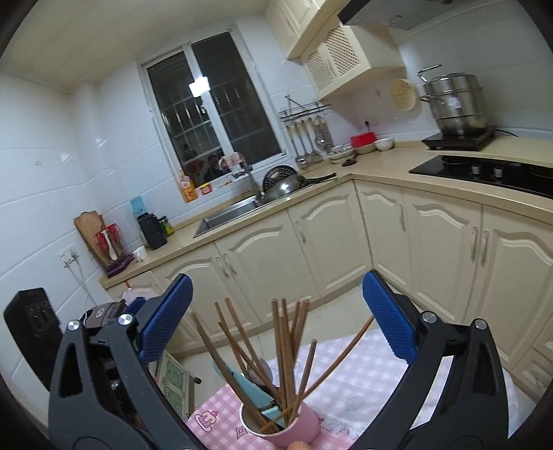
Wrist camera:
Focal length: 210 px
[request] Give me the range from the camera to the teal-handled utensil at (249, 384).
A: 7.9 inches B: 5.3 inches C: 11.8 inches D: 3.6 inches
[reply] A: 7.9 inches
[request] The pink checked cloth at (349, 360) — depth?
A: 11.7 inches B: 7.7 inches
[reply] A: 11.7 inches
[request] Checking: how far is the wok at (287, 183) from my camera right now?
A: 20.2 inches B: 50.5 inches C: 32.0 inches
[reply] B: 50.5 inches
